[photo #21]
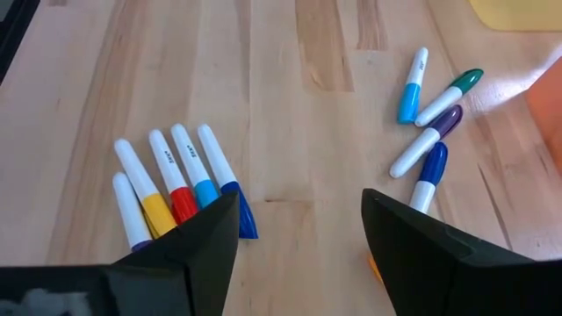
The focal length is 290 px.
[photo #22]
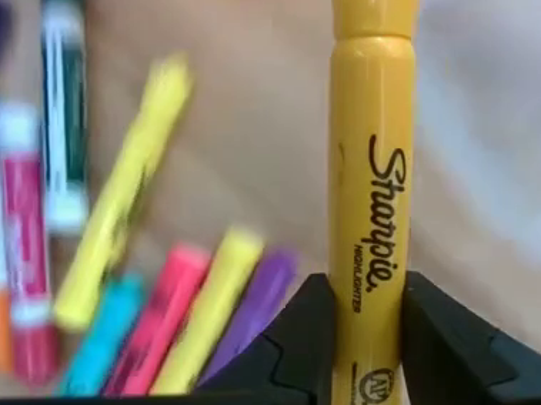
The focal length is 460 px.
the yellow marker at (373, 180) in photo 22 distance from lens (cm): 9
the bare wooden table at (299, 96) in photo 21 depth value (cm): 23
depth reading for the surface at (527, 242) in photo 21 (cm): 19
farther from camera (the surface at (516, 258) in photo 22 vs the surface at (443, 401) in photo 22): surface at (516, 258) in photo 22
